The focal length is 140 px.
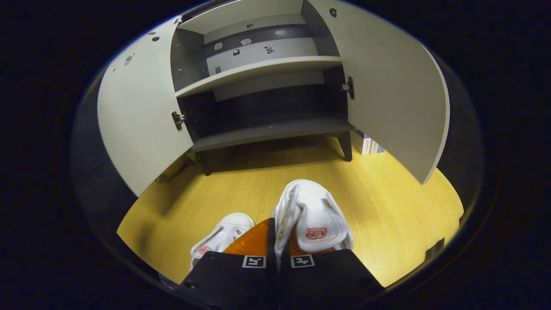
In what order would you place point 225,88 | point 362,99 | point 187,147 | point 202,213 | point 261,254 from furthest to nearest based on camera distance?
point 225,88
point 187,147
point 202,213
point 362,99
point 261,254

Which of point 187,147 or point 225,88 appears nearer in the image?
point 187,147

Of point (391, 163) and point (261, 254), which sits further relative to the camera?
point (391, 163)

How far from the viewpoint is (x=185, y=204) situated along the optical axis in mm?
312

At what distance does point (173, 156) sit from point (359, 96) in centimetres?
45.8

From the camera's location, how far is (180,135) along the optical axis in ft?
1.024

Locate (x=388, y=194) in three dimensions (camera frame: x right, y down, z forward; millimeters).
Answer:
(257, 95, 229)

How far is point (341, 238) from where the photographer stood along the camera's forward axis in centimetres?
8.5

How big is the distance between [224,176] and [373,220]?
0.413 metres

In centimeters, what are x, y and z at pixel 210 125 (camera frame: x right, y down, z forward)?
(-25.9, -14.8, 48.2)

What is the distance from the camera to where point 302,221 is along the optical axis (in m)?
0.110

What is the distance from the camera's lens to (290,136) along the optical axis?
315 mm

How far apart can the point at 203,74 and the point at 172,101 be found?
279mm

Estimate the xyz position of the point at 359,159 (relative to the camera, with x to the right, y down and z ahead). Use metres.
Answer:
(0.248, 0.005, 0.361)

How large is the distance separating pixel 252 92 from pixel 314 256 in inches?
23.63

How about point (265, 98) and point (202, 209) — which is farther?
point (265, 98)

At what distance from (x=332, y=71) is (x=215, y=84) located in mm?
363

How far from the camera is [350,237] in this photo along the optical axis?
0.090m

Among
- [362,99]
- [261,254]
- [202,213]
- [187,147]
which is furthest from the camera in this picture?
[187,147]

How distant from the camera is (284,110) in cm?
52.3

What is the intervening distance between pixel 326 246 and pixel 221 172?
1.347 ft

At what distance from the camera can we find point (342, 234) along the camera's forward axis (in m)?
0.090

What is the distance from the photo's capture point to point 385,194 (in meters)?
0.234
